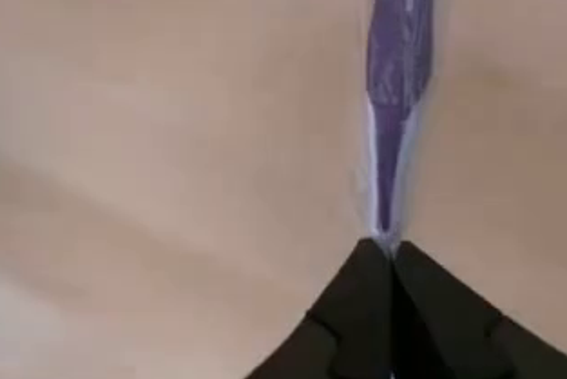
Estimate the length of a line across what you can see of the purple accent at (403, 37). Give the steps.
True span: about 1.7 cm
Edges: (369, 36), (432, 39)
Span in the image = sqrt((432 - 369)^2 + (39 - 36)^2) = 63 px
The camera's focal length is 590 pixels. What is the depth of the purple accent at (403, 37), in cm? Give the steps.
Distance from the camera = focal length * true span / span in the image = 590 * 1.7 / 63 = 15.9 cm
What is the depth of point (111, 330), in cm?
21.1
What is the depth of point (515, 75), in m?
0.161
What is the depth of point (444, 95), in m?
0.166
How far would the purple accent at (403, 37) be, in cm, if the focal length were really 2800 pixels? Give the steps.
Distance from the camera = focal length * true span / span in the image = 2800 * 1.7 / 63 = 75.6 cm
